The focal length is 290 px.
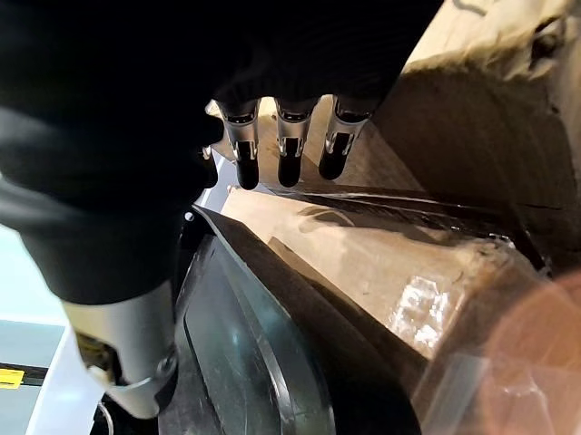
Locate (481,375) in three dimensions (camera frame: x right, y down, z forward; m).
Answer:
(0.099, 0.070, 0.138)

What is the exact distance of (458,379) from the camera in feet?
0.445

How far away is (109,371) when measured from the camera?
0.254 feet

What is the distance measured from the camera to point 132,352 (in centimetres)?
7.6

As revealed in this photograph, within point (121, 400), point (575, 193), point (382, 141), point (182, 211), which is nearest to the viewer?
point (182, 211)

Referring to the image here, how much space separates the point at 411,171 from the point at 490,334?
0.091m

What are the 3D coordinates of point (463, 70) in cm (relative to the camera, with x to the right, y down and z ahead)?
(5.9, -5.1, 9.1)

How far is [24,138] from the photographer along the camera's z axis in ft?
0.141

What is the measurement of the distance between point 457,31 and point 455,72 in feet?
0.038

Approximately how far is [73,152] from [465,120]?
0.415 ft

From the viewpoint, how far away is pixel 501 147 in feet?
0.372

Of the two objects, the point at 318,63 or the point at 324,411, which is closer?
the point at 318,63

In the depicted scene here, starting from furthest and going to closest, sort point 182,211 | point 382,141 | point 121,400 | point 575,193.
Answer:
point 382,141 > point 575,193 > point 121,400 > point 182,211

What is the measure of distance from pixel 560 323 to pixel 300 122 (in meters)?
0.156

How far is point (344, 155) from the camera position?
0.135 metres

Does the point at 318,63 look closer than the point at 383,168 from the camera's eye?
Yes

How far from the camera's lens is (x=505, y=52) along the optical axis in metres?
0.081

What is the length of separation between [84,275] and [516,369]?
0.183 metres

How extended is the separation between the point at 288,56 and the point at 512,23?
0.218 feet

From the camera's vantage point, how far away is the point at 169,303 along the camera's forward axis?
0.258 feet

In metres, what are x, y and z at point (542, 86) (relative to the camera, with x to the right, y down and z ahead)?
(0.077, -0.042, 0.082)

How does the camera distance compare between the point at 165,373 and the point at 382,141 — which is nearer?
the point at 165,373

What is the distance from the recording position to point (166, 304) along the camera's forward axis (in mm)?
77
